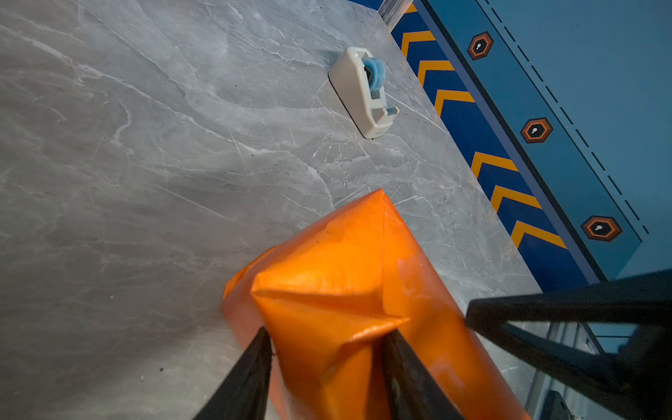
farther target (point 85,160, point 263,343): point 85,160
camera depth of the blue roll at 375,73 (centimetres): 32.7
camera-to-point 497,307 distance (centimetres): 10.8
sensor-to-point 586,223 distance (centimetres): 43.6
distance from camera to point 183,291 (centimetres): 17.5
point 118,293 camera depth (centimetres): 15.7
point 460,326 observed depth (centimetres): 11.3
